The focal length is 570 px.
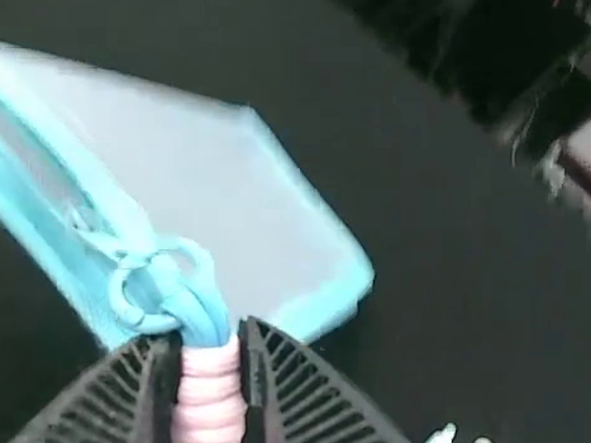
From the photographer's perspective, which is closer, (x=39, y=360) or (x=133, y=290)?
(x=133, y=290)

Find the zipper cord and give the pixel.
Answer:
(203, 420)

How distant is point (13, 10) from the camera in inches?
13.02

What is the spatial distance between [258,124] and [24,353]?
18.9cm

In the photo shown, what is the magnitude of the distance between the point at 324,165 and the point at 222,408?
0.26 m

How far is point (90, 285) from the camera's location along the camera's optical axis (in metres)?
0.13

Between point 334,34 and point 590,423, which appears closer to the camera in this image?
point 590,423

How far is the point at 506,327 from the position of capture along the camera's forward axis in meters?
0.35

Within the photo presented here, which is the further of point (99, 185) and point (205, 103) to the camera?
point (205, 103)

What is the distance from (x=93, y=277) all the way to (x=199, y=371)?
36 mm

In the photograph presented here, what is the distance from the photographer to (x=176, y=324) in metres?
0.12

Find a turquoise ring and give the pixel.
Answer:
[149,289]

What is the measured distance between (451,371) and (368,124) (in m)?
0.17

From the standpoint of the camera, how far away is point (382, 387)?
0.988ft

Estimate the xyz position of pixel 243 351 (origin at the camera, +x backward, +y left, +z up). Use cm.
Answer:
(-12.0, 1.1, -2.7)

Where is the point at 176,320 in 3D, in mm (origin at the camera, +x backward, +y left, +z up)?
(-116, 24, -20)

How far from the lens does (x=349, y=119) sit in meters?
0.39

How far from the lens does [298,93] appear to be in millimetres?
384

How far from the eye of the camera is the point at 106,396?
3.77 inches
